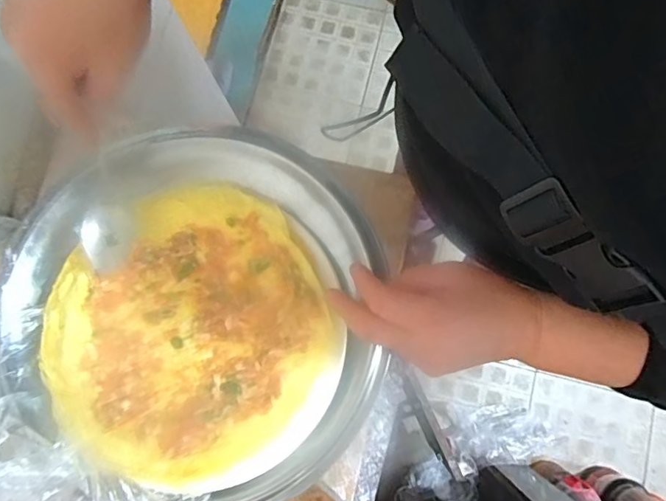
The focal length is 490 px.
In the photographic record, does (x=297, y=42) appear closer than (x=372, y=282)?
No

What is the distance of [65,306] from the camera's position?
39.1cm

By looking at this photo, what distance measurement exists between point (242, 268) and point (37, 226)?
0.17 m

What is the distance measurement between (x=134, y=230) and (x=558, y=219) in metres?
0.31

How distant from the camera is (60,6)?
26.4 cm

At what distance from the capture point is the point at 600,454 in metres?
1.18

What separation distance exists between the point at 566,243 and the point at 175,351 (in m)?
0.30

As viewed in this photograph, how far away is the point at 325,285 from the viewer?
15.47 inches

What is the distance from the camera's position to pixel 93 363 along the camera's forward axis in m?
0.39

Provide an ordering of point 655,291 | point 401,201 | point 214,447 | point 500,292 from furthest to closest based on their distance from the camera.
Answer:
point 401,201
point 214,447
point 500,292
point 655,291

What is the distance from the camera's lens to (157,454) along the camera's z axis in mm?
365

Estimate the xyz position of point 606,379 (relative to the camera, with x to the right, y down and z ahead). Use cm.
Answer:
(18.0, 8.5, 31.8)

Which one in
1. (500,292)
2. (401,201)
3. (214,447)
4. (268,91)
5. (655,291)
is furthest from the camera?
(268,91)

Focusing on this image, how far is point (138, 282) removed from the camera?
403mm

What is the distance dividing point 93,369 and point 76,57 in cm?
23.1

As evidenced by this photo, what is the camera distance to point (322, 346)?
1.250 feet

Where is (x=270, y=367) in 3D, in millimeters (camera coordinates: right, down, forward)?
(-48, 90, 382)

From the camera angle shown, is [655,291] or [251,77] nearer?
[655,291]

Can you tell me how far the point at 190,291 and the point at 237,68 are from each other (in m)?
1.10

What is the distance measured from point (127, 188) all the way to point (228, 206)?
3.84 inches

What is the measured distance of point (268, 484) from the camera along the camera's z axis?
378 millimetres

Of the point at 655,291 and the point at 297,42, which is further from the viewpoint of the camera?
the point at 297,42

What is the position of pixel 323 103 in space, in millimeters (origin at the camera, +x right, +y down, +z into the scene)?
(-27, -407, 1349)
